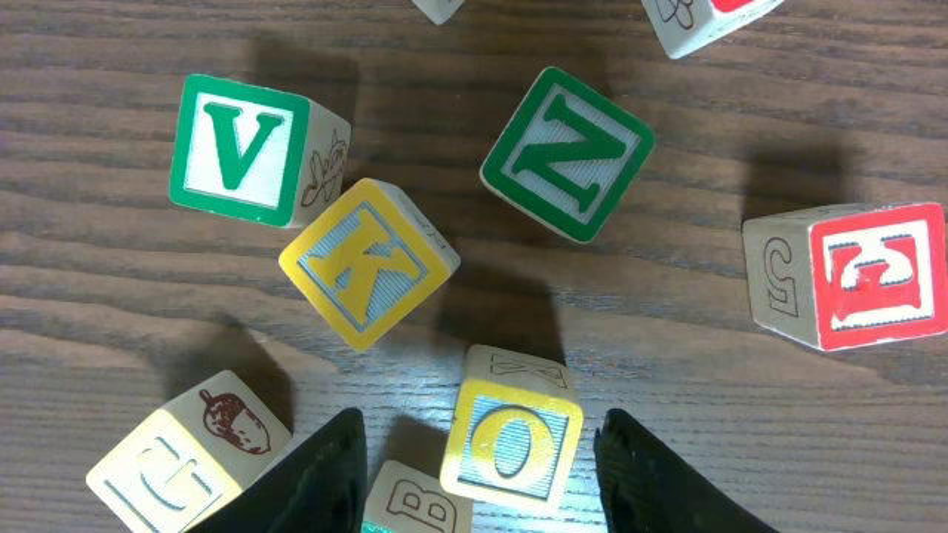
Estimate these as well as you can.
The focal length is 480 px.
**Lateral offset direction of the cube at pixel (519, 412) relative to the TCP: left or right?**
right

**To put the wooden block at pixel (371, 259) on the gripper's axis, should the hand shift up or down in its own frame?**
up

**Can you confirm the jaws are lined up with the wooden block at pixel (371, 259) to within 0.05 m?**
yes

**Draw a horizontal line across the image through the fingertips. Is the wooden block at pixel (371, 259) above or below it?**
above

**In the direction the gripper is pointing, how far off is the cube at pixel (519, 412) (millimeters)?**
16

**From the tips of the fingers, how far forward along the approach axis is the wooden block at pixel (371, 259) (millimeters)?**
29

